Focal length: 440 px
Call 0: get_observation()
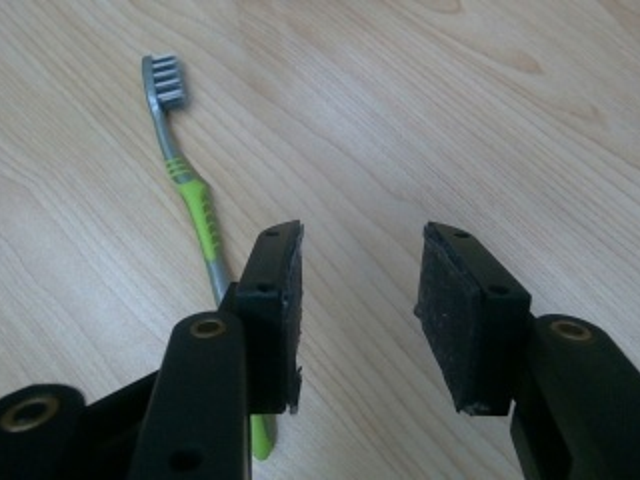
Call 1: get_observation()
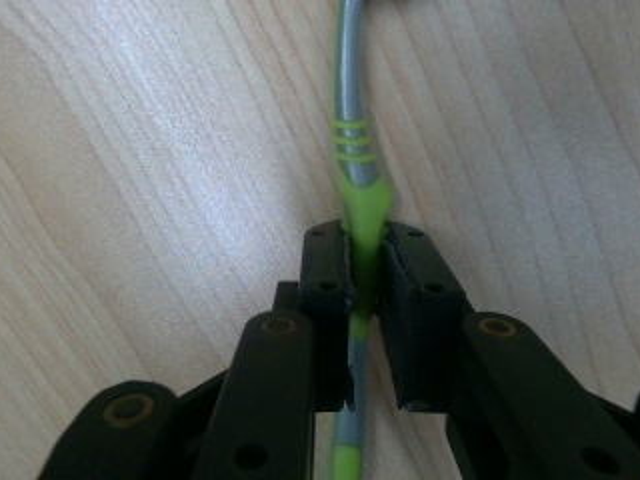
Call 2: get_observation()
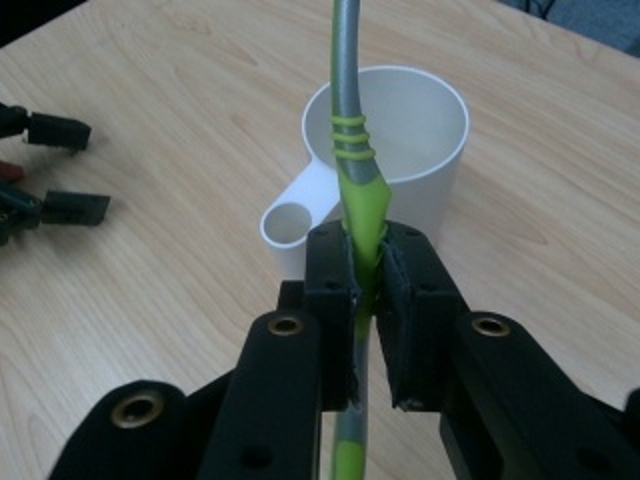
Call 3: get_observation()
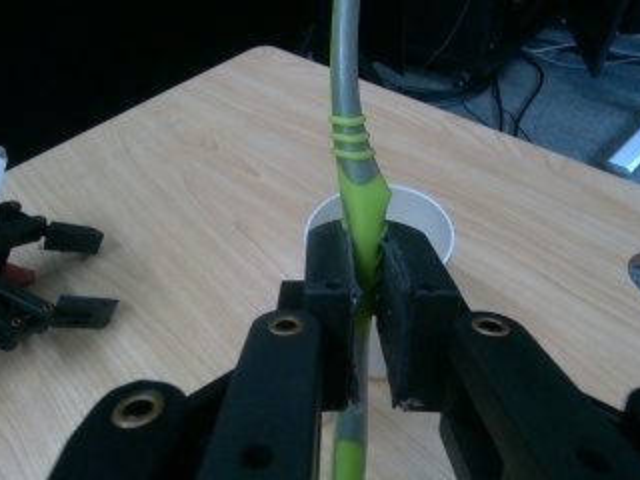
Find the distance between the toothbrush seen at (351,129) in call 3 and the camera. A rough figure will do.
In camera coordinates, the toothbrush seen at (351,129) in call 3 has a depth of 89 mm.
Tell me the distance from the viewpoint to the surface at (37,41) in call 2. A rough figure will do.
In camera coordinates, the surface at (37,41) in call 2 has a depth of 441 mm.
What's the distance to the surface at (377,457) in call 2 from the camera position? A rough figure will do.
The estimated depth of the surface at (377,457) in call 2 from the camera is 216 mm.
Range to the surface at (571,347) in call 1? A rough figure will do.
The scene depth at the surface at (571,347) in call 1 is 115 mm.
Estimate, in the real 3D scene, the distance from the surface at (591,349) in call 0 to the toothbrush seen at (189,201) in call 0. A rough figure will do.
A string stretched from the surface at (591,349) in call 0 to the toothbrush seen at (189,201) in call 0 would measure 158 mm.
